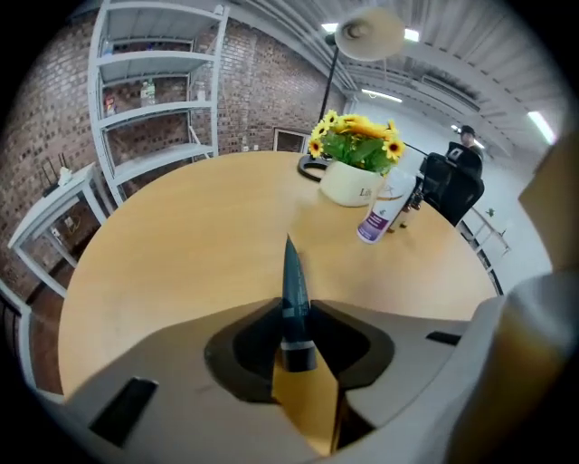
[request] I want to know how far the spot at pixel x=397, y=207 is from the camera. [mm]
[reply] Somewhere near 161 mm.
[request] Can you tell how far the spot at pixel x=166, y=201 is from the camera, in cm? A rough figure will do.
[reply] It's about 20 cm away.
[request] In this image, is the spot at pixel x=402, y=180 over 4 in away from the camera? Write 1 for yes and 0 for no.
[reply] 1
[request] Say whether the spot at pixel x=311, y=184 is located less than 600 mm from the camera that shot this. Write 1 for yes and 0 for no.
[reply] 1
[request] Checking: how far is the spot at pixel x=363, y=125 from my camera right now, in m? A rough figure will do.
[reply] About 0.20 m.
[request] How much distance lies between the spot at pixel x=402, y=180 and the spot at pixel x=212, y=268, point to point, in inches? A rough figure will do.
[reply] Roughly 10 in.
